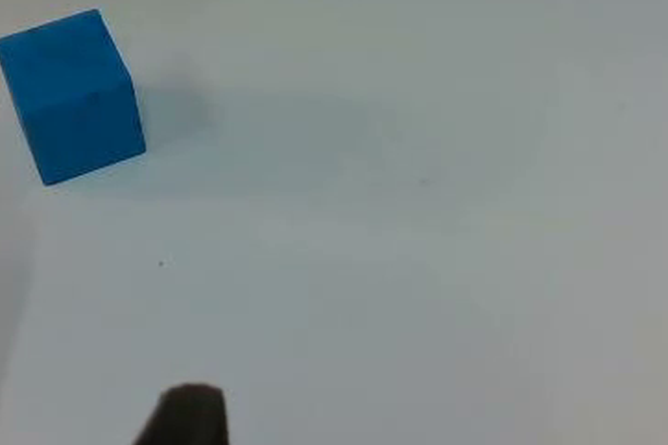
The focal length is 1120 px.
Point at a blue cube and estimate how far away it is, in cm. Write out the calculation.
Location: (71, 96)
Opposite edges: (48, 23), (98, 168)
Apparent size = sqrt((98 - 48)**2 + (168 - 23)**2) = 153 px
Real size ~ 6.8 cm
Depth = focal length * real size / apparent size = 1120 * 6.8 / 153 = 49.8 cm
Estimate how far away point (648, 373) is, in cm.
43.1
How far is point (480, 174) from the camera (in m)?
0.497
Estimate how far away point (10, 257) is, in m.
0.479
